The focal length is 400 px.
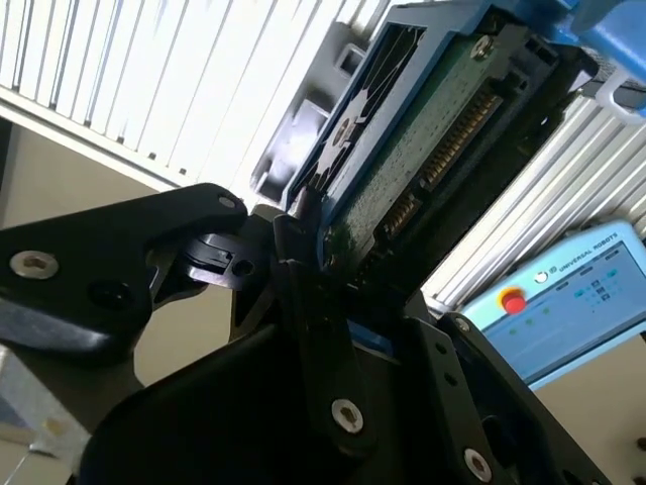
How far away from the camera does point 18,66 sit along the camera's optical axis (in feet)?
1.469

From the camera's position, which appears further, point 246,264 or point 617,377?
point 617,377

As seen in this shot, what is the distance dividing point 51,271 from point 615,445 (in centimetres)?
285.7

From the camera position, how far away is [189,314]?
5.719 feet

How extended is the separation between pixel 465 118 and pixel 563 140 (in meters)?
0.466

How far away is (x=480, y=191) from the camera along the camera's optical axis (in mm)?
97

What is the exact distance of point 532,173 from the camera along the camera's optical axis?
0.493m

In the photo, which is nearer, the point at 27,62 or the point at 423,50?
the point at 423,50

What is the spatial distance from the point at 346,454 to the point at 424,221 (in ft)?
0.195

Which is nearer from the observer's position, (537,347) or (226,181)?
(226,181)

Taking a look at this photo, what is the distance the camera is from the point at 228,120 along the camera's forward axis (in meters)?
0.476

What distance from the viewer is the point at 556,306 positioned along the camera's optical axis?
0.559 m

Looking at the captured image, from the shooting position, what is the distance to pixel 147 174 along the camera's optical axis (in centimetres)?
51.4

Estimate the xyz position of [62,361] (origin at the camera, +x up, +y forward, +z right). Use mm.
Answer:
(-20, 64, -42)

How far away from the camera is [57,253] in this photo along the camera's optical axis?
7.2cm

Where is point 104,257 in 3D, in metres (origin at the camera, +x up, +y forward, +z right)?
(-0.003, 0.076, -0.042)

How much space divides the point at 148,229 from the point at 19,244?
0.024 m

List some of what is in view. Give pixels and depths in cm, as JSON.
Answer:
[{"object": "teach pendant", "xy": [565, 294], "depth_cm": 54.9}]
